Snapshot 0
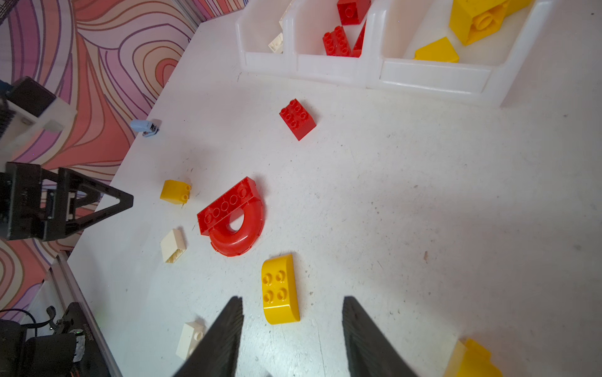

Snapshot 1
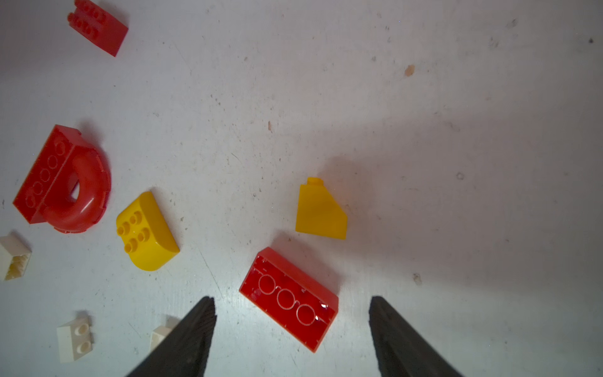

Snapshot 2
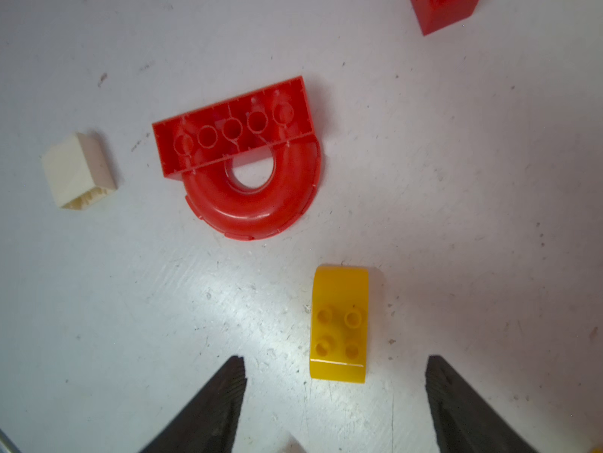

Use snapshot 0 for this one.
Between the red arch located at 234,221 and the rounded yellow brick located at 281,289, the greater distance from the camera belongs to the red arch.
